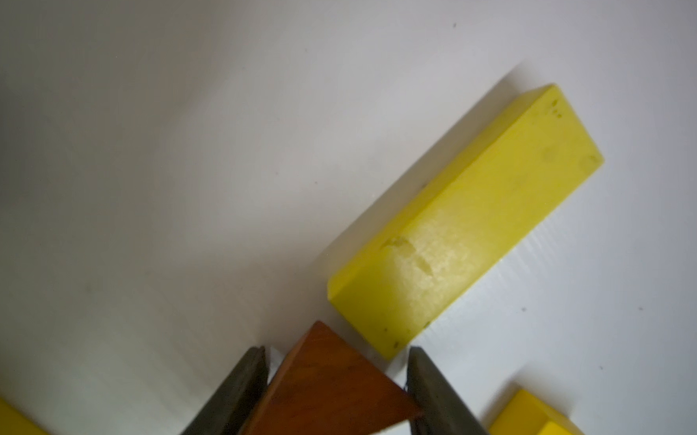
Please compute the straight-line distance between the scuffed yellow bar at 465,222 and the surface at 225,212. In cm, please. 7.5 cm
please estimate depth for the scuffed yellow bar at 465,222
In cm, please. 8.0 cm
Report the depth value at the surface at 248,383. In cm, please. 7.7 cm
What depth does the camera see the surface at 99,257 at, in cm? 8.3 cm
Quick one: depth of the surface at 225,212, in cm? 8.5 cm
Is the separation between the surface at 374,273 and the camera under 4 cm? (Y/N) N
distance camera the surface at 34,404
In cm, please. 8.9 cm
